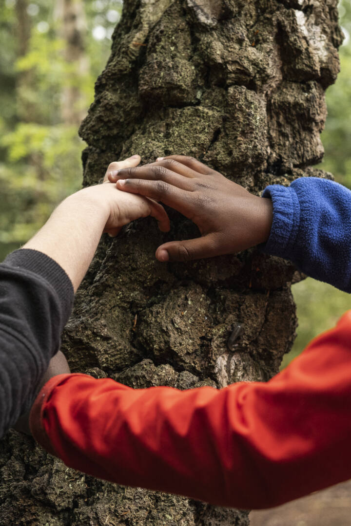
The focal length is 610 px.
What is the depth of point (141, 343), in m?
0.874
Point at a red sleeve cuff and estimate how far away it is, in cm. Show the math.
Position in the image: (41, 409)
Edge pixels: (38, 441), (57, 374)
Size in pixels = √((57 − 38)² + (441 − 374)²) = 70 px
Physical size ≈ 8.0 cm
Depth = focal length × physical size ÷ size in pixels = 610 × 8.0 ÷ 70 = 69.7 cm
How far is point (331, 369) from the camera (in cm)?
59.5
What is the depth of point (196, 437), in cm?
62.3
